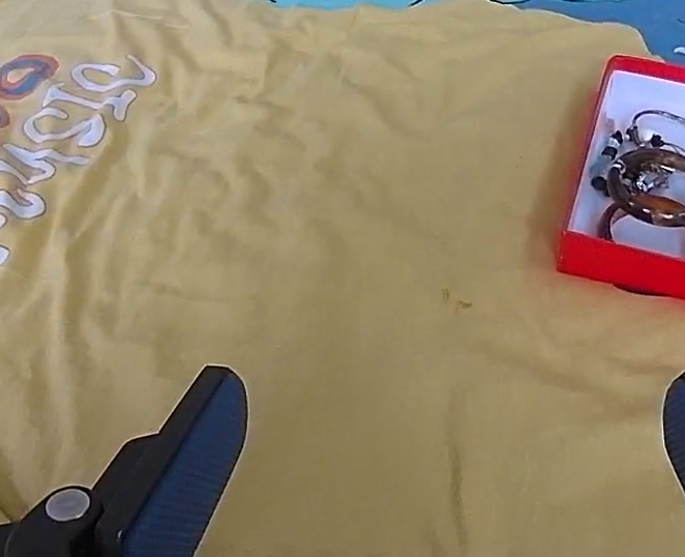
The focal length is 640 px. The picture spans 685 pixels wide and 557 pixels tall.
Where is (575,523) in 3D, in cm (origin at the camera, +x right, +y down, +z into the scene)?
(10.6, 12.0, 27.6)

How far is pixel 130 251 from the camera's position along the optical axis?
435 millimetres

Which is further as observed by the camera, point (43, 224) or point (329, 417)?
point (43, 224)

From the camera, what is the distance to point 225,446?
0.108 metres

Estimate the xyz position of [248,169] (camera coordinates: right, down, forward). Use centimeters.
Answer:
(-7.3, -8.2, 48.2)

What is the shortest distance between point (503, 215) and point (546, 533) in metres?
0.215

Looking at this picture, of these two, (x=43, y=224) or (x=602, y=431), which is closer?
(x=602, y=431)

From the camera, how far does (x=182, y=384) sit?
35.6cm

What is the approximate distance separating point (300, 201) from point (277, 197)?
19mm

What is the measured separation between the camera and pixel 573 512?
0.279m

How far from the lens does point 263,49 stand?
0.596m

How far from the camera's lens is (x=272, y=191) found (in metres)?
0.462

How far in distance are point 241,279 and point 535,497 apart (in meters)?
0.222

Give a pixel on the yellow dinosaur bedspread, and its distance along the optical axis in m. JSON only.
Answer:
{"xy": [338, 227], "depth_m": 0.428}

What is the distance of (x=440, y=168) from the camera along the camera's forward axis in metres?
0.453

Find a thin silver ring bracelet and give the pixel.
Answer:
[666,125]

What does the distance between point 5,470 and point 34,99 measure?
1.347 ft

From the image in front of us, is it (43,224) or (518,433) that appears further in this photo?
(43,224)

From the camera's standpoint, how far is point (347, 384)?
348 mm
